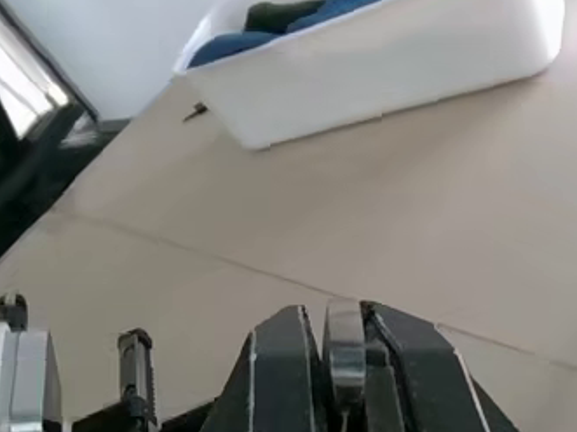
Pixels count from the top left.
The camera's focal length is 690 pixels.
What's the depth of the surface at (443, 288) in this frame? I need it in cm. No need to be exact. Just the number.

37

What's the depth of the surface at (318, 79) in this frame? I need it in cm. No need to be exact. Just the number.

49

the depth at the surface at (33, 338)? I need it in cm. No need to be exact. Just the number.

24

I'd like the distance from the camera to the surface at (358, 81). I need it in cm. No need to be exact. Just the number.

49

Which one is deeper in the image, the surface at (523, 53) or the surface at (441, 345)?

surface at (523, 53)

Depth to the surface at (518, 124), please. I need it in cm. No need to be exact. Just the number.

43

Checking: how far is the surface at (523, 53) from the surface at (358, 81)? I need it in cm. No need to be exact. Just the number.

11

